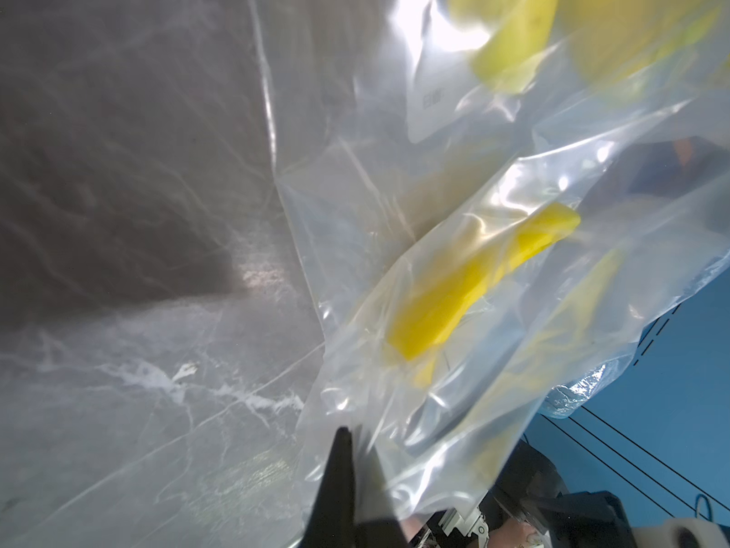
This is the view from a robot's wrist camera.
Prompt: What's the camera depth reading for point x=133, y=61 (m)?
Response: 0.061 meters.

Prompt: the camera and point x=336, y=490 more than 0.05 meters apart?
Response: yes

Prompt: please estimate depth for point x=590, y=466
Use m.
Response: Roughly 0.675 meters.

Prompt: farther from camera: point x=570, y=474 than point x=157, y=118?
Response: yes

